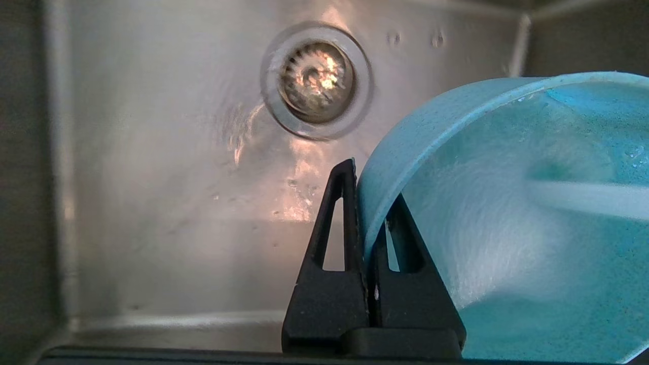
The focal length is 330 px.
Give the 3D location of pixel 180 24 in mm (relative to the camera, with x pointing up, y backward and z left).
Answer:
(136, -272, 121)

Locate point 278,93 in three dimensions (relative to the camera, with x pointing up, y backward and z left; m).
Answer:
(0.088, -0.309, 0.045)

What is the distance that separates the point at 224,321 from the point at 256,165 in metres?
0.17

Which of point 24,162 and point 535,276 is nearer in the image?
point 535,276

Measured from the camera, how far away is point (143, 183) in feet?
0.97

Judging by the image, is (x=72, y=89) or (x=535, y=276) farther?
(x=72, y=89)

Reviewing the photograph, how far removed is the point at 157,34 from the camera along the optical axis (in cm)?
27.2

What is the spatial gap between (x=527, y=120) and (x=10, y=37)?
324 mm

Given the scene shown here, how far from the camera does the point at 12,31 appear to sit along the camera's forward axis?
0.23m

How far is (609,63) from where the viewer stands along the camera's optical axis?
26.7cm

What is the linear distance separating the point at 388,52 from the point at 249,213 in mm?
210

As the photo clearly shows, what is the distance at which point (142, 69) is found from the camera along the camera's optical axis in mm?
276

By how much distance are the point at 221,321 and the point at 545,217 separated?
309mm

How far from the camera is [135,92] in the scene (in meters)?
0.28

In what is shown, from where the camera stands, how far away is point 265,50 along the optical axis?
0.29 metres

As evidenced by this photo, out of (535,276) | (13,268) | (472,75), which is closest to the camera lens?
(535,276)

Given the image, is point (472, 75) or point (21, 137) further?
point (472, 75)

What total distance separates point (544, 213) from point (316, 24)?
24.2 centimetres

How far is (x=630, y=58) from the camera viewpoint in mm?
249

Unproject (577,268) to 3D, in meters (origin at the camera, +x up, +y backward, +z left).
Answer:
(-0.037, -0.148, -0.114)

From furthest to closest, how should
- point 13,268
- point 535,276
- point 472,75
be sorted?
point 472,75 → point 13,268 → point 535,276

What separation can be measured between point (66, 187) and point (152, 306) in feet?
0.44

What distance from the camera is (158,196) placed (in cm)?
30.1
